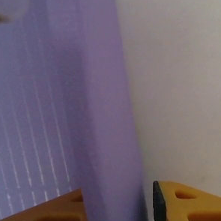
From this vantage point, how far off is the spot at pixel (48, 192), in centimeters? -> 10.9 centimeters
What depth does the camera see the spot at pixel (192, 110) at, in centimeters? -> 9.4 centimeters
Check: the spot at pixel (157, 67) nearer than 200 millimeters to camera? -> yes
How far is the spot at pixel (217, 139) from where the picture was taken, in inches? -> 3.7 inches
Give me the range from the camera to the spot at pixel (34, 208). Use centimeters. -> 7.9 centimeters
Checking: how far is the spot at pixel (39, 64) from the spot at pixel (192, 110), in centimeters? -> 5.2 centimeters
